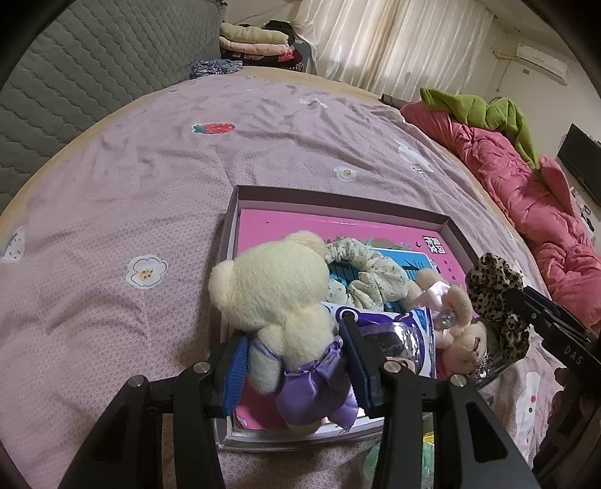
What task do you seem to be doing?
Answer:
Handling a plush toy at a box
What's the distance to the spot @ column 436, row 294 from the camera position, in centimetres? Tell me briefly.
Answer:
It's roughly 16.7 centimeters from the lens.
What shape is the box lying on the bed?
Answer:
It is a shallow rectangular box.
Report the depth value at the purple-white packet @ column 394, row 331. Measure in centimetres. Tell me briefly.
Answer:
It's 13.2 centimeters away.
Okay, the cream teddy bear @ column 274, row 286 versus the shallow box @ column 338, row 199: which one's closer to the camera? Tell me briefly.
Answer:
The cream teddy bear, by the look of it.
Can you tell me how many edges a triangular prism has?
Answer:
A triangular prism has nine edges.
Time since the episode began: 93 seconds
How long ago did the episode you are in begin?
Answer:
93 seconds ago
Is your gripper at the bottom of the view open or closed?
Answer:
Open, fingers apart
